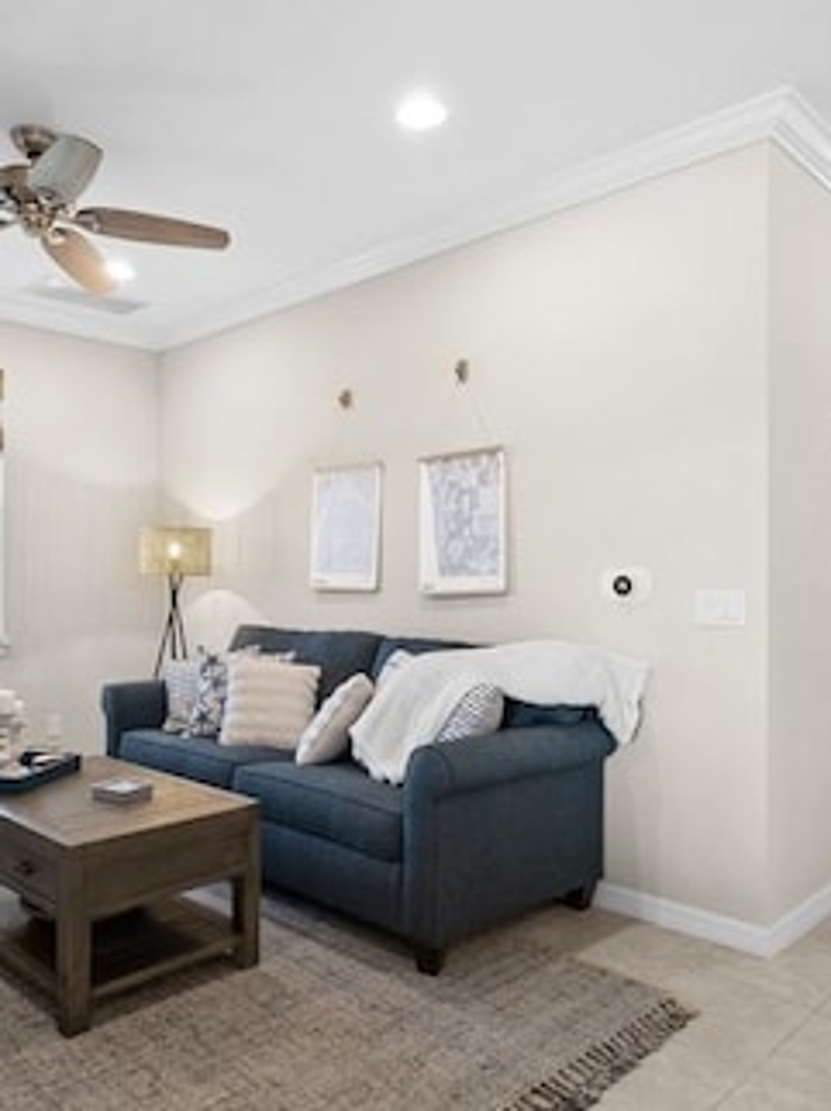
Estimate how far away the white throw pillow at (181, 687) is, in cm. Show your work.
Endpoints: (193, 654), (180, 732)
True size ≈ 37.0 cm
Apparent size = √((193 - 180)² + (732 - 654)²) = 79 px
Focal length ≈ 920 px
Distance = focal length × true size / apparent size = 920 × 37.0 / 79 = 430.9 cm
